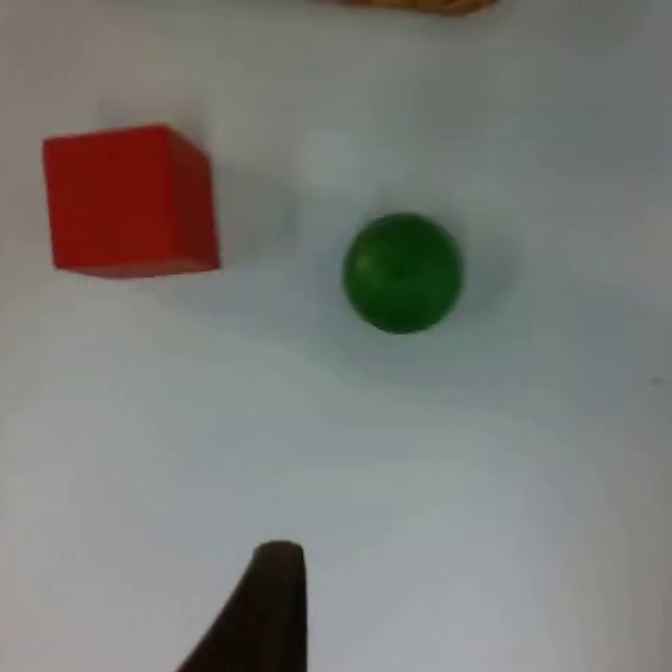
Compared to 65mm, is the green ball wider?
No

